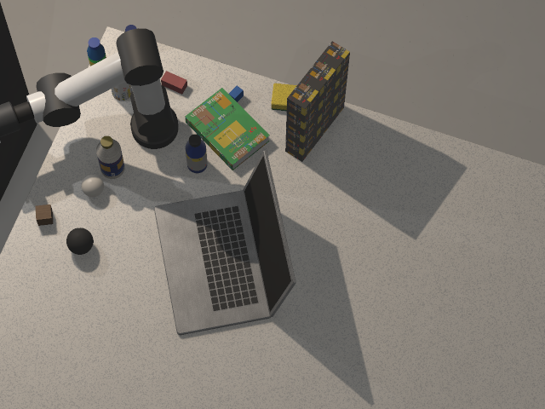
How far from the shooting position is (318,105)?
3.50 m

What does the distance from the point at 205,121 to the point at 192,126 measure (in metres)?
0.04

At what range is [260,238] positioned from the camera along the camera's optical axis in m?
3.52

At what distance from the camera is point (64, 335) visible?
348.3 cm

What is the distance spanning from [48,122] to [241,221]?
0.54 m

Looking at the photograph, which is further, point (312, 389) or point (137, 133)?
point (137, 133)

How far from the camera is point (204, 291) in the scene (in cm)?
351.8

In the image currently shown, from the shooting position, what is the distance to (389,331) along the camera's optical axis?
349.2 cm

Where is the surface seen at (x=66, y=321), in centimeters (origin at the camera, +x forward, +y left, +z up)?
(349.8, 50.0, -28.5)

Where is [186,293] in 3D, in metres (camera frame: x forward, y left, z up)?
(3.516, 0.211, -0.218)

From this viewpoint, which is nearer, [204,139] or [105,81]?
[105,81]

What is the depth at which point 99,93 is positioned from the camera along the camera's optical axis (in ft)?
11.33

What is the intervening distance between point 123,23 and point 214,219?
137.7cm

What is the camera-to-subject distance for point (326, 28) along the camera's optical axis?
15.623 ft

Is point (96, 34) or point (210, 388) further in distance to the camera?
point (96, 34)

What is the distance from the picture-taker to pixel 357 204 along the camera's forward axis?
362.9cm

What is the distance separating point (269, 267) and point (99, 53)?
2.377ft
